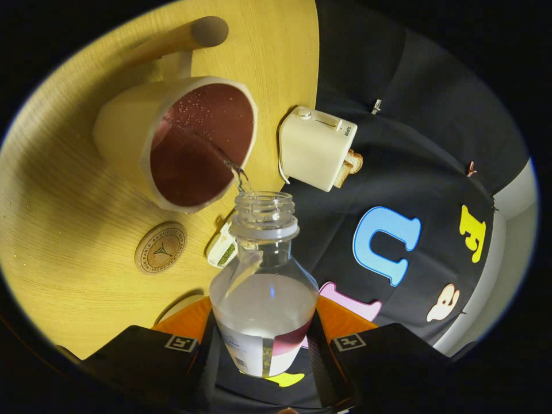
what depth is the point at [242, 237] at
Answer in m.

0.087 m

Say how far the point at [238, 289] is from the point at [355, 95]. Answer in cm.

109.7 cm

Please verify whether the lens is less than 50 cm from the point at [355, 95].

no

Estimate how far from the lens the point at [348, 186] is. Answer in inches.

27.5 in

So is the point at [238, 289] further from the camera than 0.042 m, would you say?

yes

